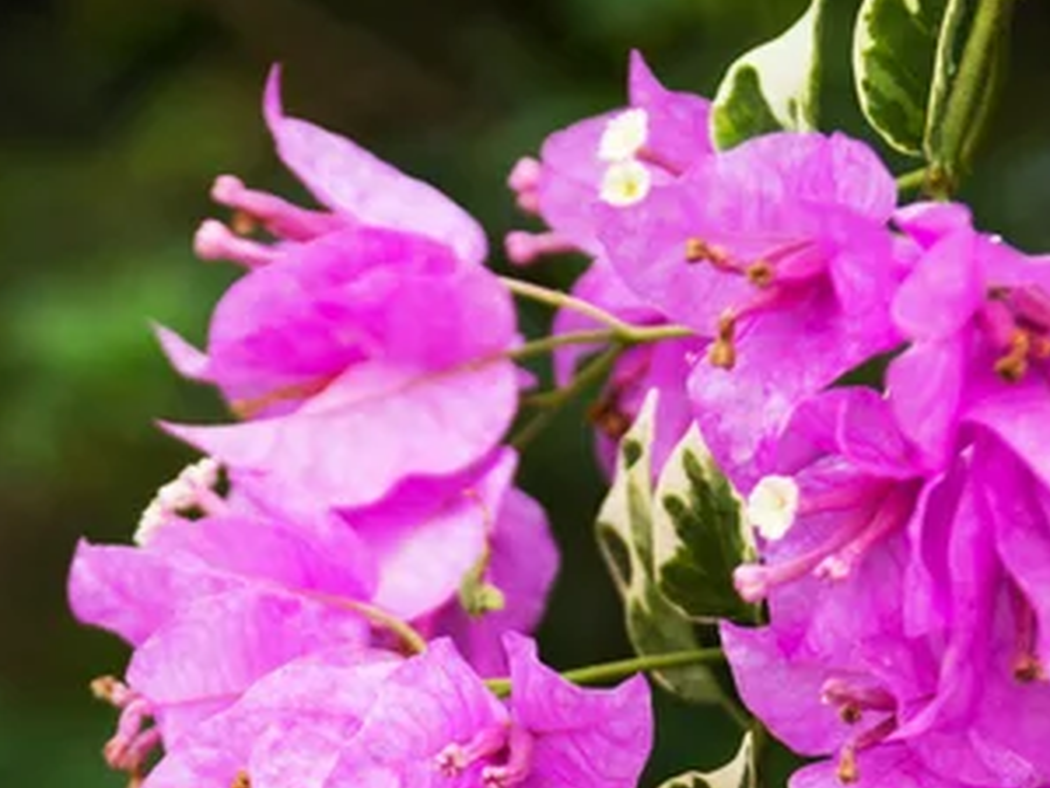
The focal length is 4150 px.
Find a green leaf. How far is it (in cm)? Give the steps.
Position in the image: (638, 565)
Endpoints: (628, 429), (677, 695)
Size in the image = sqrt((677 - 628)**2 + (695 - 429)**2) = 270 px
Physical size ~ 2.9 cm
Depth = focal length * physical size / size in the image = 4150 * 2.9 / 270 = 44.6 cm
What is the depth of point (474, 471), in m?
0.45
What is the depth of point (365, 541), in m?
0.44
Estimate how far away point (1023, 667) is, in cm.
40.1
